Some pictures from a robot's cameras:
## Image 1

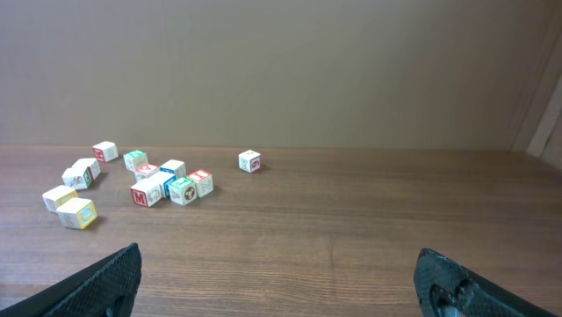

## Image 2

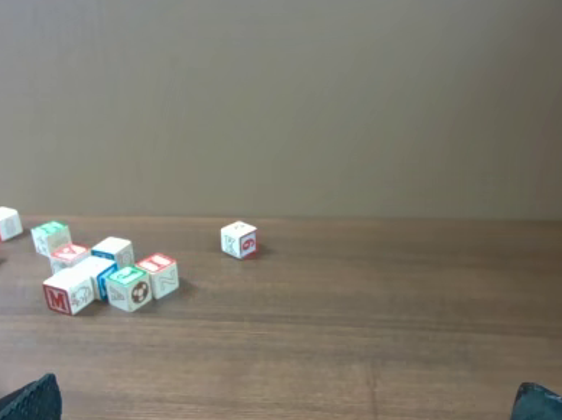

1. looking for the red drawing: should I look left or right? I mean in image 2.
left
